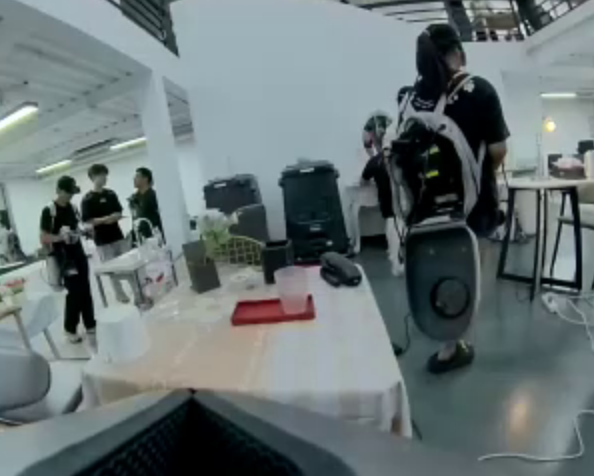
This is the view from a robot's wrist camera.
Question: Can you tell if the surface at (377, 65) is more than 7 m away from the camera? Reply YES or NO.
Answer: NO.

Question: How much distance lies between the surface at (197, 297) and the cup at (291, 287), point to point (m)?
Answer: It's about 0.34 m.

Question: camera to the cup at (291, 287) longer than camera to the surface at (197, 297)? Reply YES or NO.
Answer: NO.

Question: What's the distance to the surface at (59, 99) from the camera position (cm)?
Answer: Roughly 261 cm.

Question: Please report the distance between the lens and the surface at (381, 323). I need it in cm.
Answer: About 63 cm.

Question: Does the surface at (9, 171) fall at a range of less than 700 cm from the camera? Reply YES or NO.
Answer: YES.

